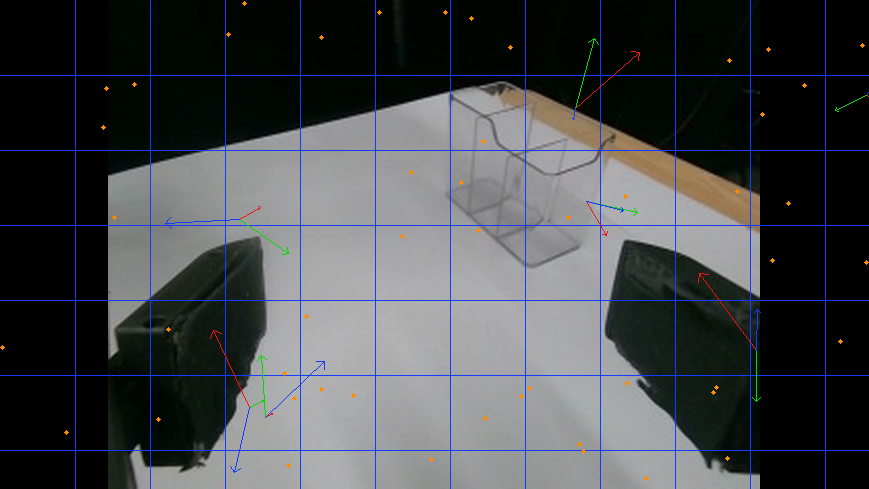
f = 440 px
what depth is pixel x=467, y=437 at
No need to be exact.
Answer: The depth is 0.25 meters.
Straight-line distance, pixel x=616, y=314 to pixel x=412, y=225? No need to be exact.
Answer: ~0.32 meters
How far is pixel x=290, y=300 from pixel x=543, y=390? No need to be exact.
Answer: The distance is about 0.19 meters.
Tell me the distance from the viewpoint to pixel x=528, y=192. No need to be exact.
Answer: Estimated at 0.33 meters.
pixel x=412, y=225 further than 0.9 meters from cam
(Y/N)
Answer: N
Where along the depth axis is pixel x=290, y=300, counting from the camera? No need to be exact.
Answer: Estimated at 0.33 meters.
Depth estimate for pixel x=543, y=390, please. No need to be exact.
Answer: About 0.28 meters from the camera.
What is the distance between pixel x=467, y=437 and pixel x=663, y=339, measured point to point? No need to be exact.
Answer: That's roughly 0.20 meters.
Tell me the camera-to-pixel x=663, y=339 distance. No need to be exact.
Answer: Approximately 0.08 meters.
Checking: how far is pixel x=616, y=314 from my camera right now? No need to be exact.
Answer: Close to 0.09 meters.
